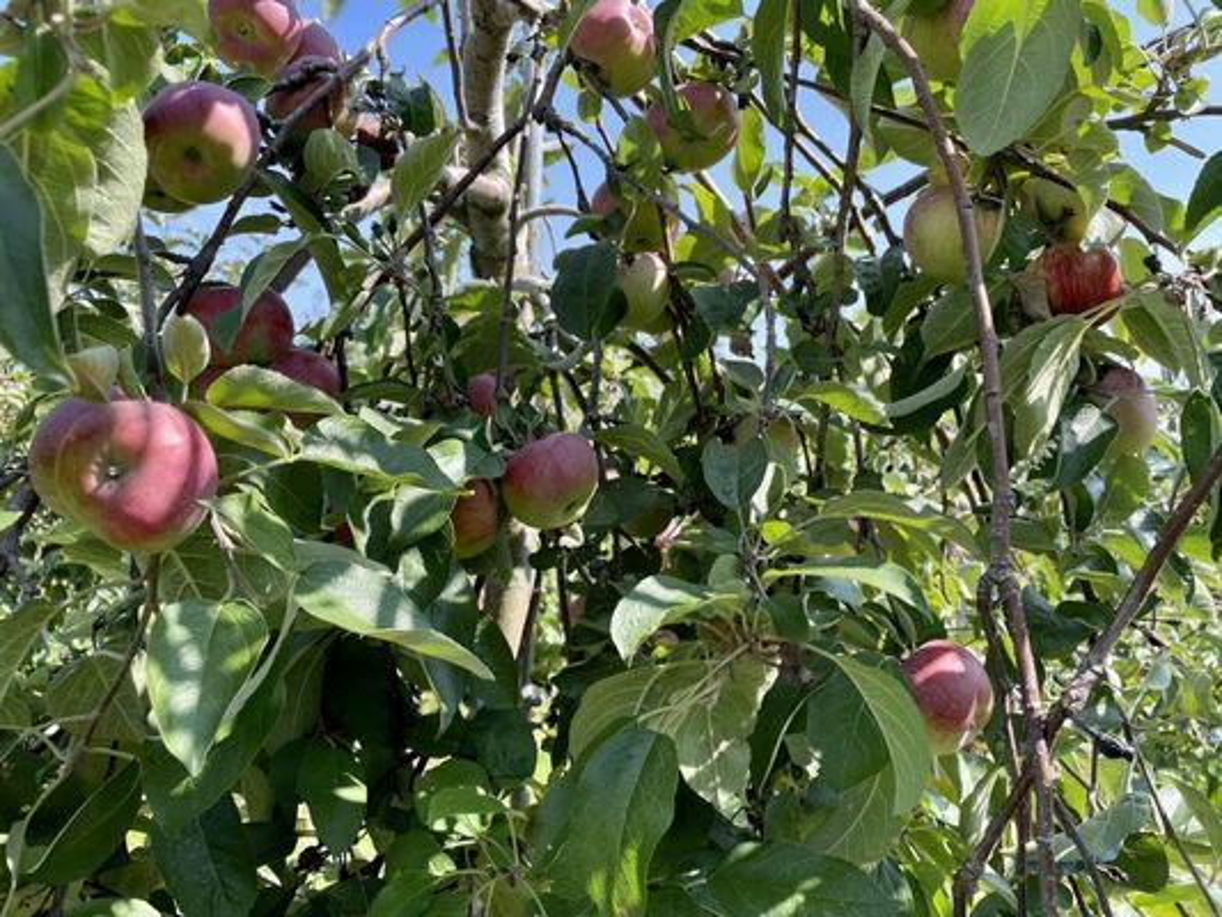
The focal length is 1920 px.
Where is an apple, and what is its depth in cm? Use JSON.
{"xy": [124, 471], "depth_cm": 77.2}
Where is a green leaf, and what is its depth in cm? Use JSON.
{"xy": [377, 610], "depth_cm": 75.4}
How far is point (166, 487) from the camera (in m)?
0.775
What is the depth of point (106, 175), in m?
0.749
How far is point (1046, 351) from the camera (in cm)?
99.7
